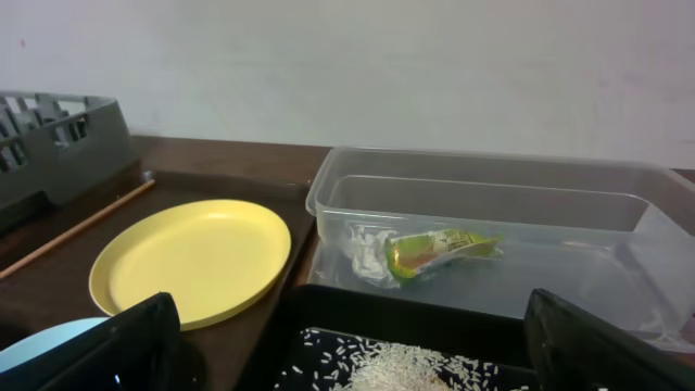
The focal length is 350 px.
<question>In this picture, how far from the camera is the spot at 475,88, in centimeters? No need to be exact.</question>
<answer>53cm.</answer>
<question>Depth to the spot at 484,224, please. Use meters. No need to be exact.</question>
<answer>0.34m.</answer>
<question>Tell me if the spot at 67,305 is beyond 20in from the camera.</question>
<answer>No.</answer>
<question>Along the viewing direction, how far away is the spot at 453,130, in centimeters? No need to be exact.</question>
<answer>57cm.</answer>
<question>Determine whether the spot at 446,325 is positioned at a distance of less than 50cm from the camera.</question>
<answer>Yes.</answer>
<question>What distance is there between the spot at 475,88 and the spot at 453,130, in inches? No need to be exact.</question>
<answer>3in.</answer>
